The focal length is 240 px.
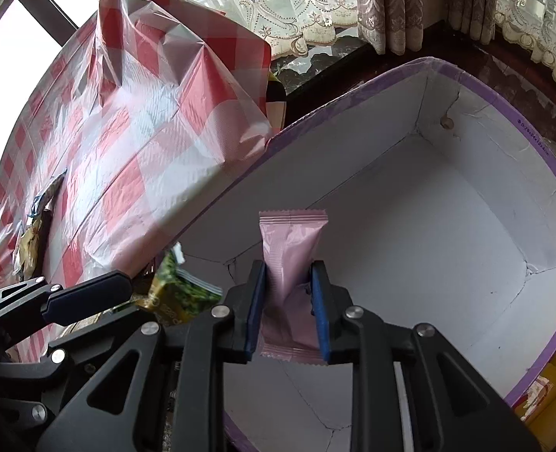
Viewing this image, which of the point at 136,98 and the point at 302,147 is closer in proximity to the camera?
the point at 302,147

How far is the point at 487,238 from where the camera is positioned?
180 mm

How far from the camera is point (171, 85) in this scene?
0.566 ft

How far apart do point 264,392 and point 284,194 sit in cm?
18.8

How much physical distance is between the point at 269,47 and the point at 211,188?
336 millimetres

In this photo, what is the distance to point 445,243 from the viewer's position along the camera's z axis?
0.198m

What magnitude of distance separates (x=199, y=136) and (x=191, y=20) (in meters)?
0.225

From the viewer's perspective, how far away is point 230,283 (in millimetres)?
259

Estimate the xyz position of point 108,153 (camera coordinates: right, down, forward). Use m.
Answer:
(-0.186, -0.073, 0.200)

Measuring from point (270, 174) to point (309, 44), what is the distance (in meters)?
0.953

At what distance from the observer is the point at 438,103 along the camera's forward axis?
175 mm

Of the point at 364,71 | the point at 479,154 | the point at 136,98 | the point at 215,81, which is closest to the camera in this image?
the point at 215,81

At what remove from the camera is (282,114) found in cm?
45.7

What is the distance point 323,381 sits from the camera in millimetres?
203

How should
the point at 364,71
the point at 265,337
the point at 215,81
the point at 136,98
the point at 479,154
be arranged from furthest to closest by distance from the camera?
the point at 364,71, the point at 136,98, the point at 479,154, the point at 215,81, the point at 265,337

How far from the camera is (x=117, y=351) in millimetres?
57

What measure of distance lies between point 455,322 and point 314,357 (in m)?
0.171

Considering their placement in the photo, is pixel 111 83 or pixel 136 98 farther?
pixel 111 83

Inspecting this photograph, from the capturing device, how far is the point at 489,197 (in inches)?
7.10

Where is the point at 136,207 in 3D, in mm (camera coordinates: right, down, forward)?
(-106, -11, 154)

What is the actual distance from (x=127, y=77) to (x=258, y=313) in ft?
1.028

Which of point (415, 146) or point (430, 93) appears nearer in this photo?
point (430, 93)

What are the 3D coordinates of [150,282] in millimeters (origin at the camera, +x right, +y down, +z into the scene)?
(-103, 47, 167)
